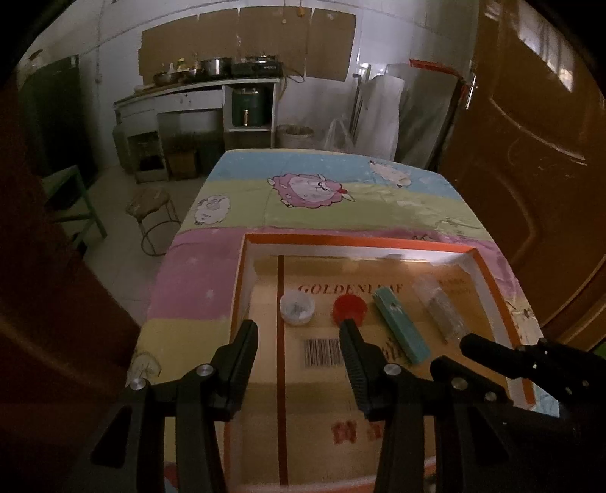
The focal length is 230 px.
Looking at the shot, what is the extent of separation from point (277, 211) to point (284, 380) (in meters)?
0.220

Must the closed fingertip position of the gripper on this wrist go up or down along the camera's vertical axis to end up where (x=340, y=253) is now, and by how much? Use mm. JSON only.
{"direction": "up", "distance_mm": 48}

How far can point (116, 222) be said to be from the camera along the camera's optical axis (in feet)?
3.952

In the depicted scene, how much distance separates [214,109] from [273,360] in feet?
5.747

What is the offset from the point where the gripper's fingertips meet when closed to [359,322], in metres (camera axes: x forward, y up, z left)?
(0.068, -0.016, -0.053)

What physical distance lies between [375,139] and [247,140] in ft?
2.825

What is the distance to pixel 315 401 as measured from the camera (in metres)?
0.158

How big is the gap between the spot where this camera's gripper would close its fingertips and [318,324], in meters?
0.073

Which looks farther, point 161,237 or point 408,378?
point 161,237

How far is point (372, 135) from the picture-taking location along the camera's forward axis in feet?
3.794

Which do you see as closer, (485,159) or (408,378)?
(408,378)

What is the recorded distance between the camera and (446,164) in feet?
2.766

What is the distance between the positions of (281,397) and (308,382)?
25mm

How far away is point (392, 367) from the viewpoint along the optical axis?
77 millimetres

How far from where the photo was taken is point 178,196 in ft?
4.624

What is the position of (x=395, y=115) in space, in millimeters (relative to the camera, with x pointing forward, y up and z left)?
(1030, 840, -535)

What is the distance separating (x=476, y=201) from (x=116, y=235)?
6.157ft

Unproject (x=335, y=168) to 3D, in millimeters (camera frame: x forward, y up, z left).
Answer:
(413, 183, -67)

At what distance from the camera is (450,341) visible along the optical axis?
0.639ft

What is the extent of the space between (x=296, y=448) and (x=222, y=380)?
11.5cm

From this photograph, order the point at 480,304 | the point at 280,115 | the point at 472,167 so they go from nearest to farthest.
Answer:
the point at 480,304
the point at 472,167
the point at 280,115

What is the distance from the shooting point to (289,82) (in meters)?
1.393

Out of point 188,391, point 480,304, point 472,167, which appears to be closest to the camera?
point 188,391

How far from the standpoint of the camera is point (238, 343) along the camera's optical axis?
9.5cm

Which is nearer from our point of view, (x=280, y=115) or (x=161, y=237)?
(x=161, y=237)

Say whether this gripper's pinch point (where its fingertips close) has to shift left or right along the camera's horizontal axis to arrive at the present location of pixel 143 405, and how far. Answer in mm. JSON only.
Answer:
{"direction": "left", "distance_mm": 51}

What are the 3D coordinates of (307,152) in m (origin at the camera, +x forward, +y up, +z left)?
(0.464, 0.245, -0.016)
